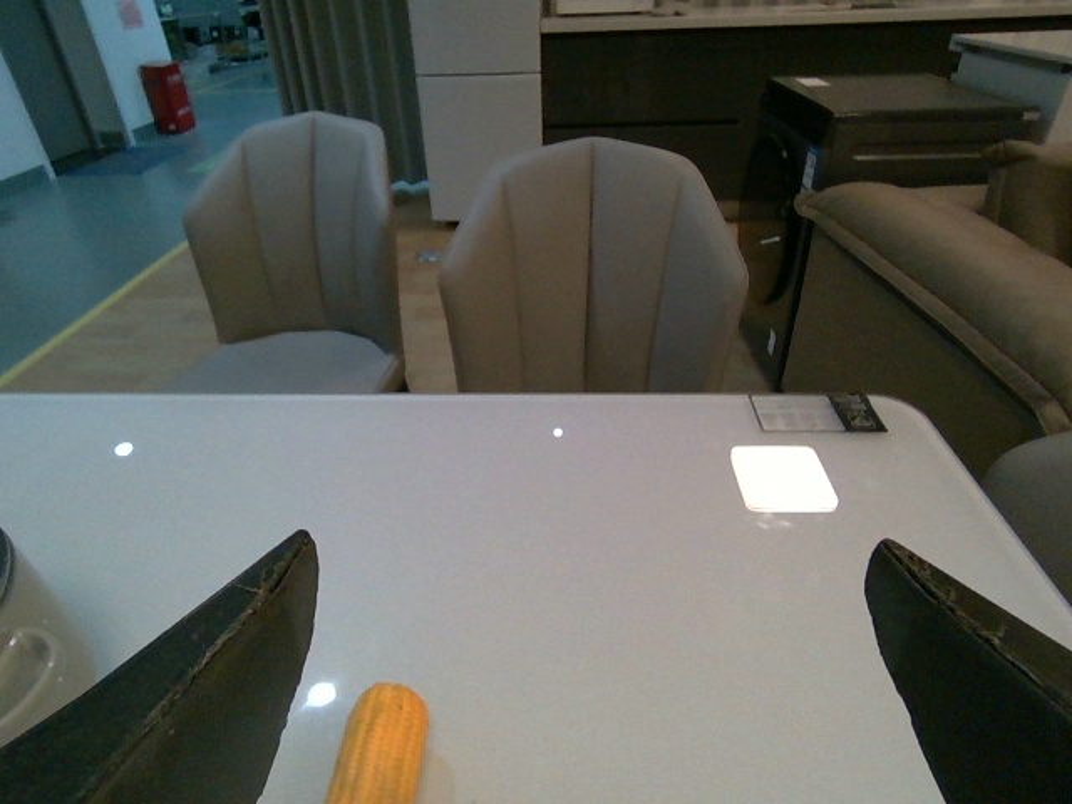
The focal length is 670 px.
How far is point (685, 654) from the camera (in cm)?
50.7
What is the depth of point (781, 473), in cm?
69.0
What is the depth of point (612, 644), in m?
0.51
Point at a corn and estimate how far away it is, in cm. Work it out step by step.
Location: (381, 752)
Edge pixels: (343, 740), (422, 753)
Size in pixels = sqrt((422 - 343)^2 + (753 - 740)^2) = 80 px
Real size: about 4.7 cm
Distance from the camera = focal length * real size / size in pixels = 670 * 4.7 / 80 = 39.4 cm
